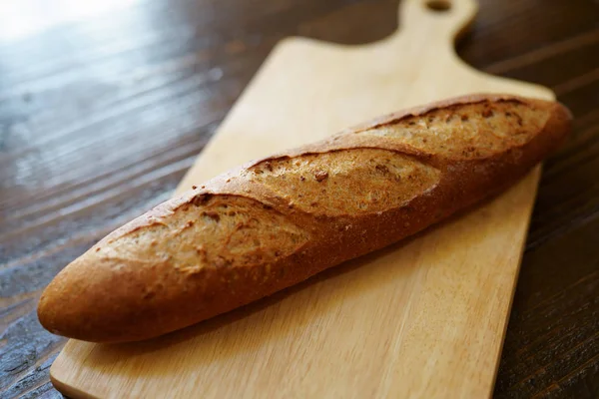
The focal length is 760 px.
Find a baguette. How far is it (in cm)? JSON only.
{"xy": [298, 214], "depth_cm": 41.6}
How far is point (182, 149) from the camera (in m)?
0.54
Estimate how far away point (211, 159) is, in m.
0.50
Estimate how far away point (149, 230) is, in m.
0.41
